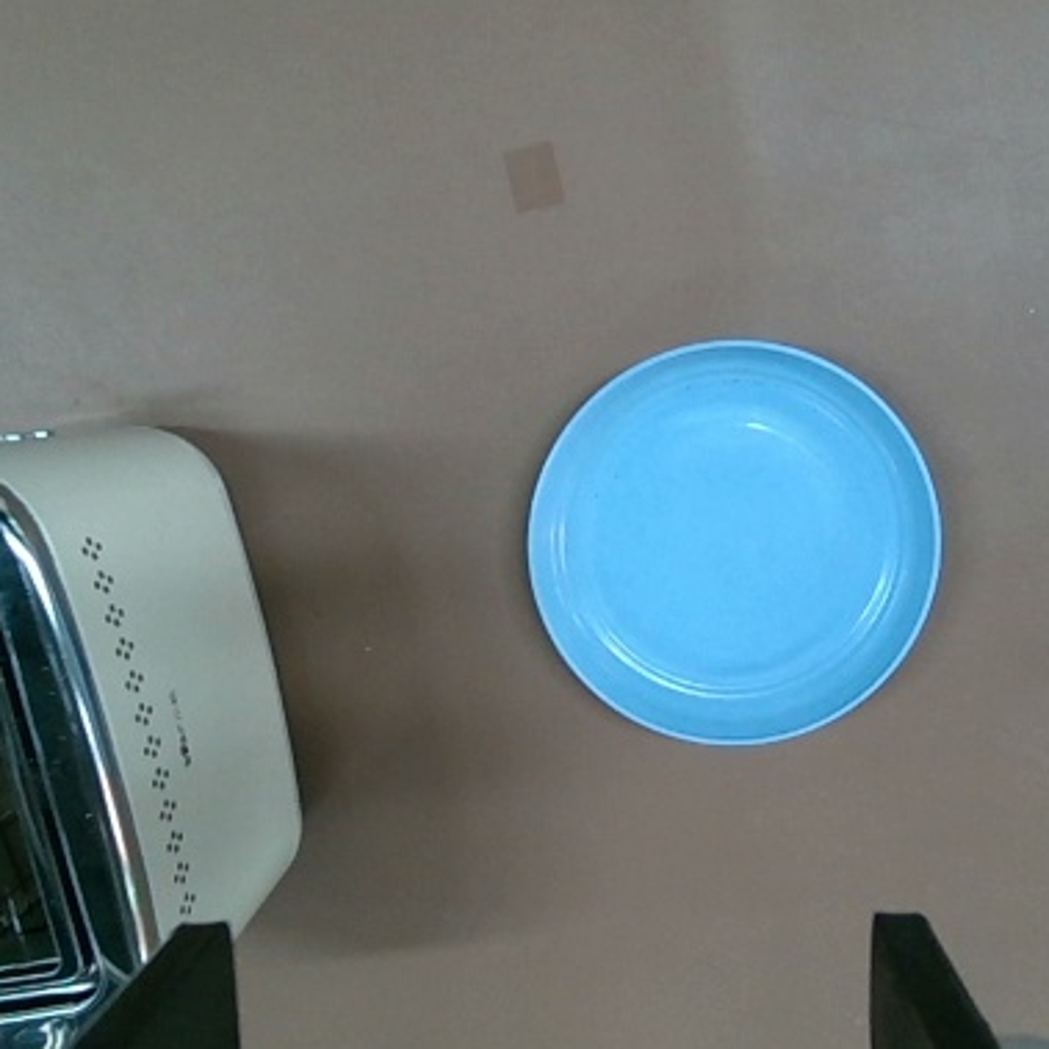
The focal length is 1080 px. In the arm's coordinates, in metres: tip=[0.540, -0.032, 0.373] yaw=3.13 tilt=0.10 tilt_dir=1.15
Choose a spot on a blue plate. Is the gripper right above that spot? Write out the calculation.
Blue plate: pixel (734, 524)
Spot straight below the gripper: (637, 528)
Offset right in the image ≈ 0.048 m
Offset up in the image ≈ 0.001 m
Image right, in the arm's axes = (cos(yaw), sin(yaw)) = (cos(3.13), sin(3.13)) = (-1.000, 0.012)
Image up, in the arm's axes = (-sin(yaw), cos(yaw)) = (-0.012, -1.000)
Move = offset right · image right + offset up · image up = 0.048 · (-1.000, 0.012) + 0.001 · (-0.012, -1.000) = (-0.048, 0.000) m
Goal = tip + move = (0.540, -0.032) + (-0.048, 0.000) = (0.492, -0.032) m
Distance to move = √((-0.048)² + 0.000²) = 0.048 m
Lined up (within 0.02 m)? 0.048 ≥ 0.02, so no
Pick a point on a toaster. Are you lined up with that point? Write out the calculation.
Toaster: pixel (31, 613)
Spot straight below the gripper: (637, 528)
Offset right in the image ≈ -0.203 m
Offset up in the image ≈ 0.003 m
Image right, in the arm's axes = (cos(yaw), sin(yaw)) = (cos(3.13), sin(3.13)) = (-1.000, 0.012)
Image up, in the arm's axes = (-sin(yaw), cos(yaw)) = (-0.012, -1.000)
Move = offset right · image right + offset up · image up = -0.203 · (-1.000, 0.012) + 0.003 · (-0.012, -1.000) = (0.203, -0.005) m
Goal = tip + move = (0.540, -0.032) + (0.203, -0.005) = (0.743, -0.037) m
Distance to move = √(0.203² + (-0.005)²) = 0.203 m
Lined up (within 0.02 m)? 0.203 ≥ 0.02, so no
